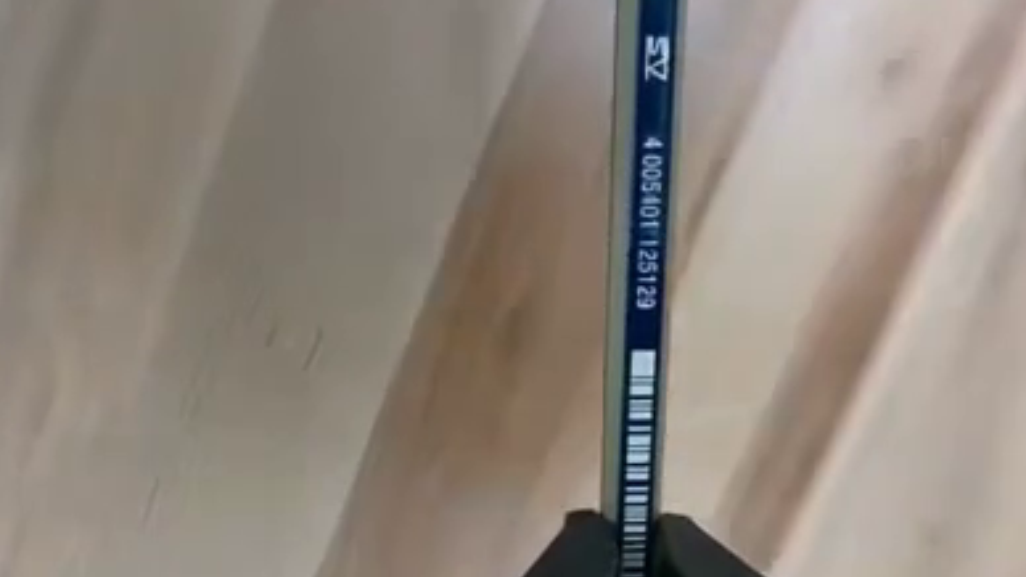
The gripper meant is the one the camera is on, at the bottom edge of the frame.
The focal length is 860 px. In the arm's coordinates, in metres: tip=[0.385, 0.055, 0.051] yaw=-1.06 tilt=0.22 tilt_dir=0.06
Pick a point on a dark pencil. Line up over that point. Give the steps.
Dark pencil: at (641, 244)
Where the gripper would land: (588, 457)
Error right in the image ≈ -0.002 m
Error up in the image ≈ 0.039 m
Image right, in the arm's axes = (cos(yaw), sin(yaw)) = (cos(-1.06), sin(-1.06)) = (0.489, -0.872)
Image up, in the arm's axes = (-sin(yaw), cos(yaw)) = (0.872, 0.489)
Move = error right × image right + error up × image up = -0.002 × (0.489, -0.872) + 0.039 × (0.872, 0.489) = (0.033, 0.021) m
Goal = tip + move = (0.385, 0.055) + (0.033, 0.021) = (0.418, 0.076) m
Distance to move = √(0.033² + 0.021²) = 0.039 m
Already lined up (within 0.02 m)? 0.039 ≥ 0.02, so no
